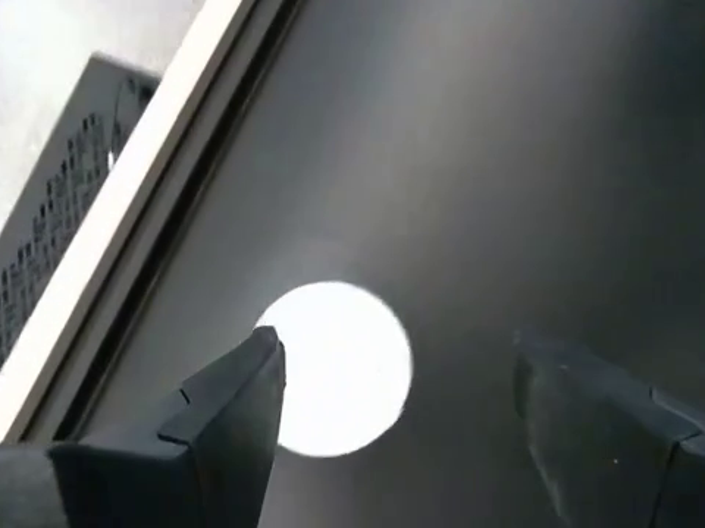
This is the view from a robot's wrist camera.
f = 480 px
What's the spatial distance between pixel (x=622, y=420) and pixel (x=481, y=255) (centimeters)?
18.6

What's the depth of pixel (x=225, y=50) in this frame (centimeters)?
25.7

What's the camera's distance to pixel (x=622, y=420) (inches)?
2.6

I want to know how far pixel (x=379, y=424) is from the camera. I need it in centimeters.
12.4

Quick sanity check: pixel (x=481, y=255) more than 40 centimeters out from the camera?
no

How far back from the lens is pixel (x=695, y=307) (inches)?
9.7

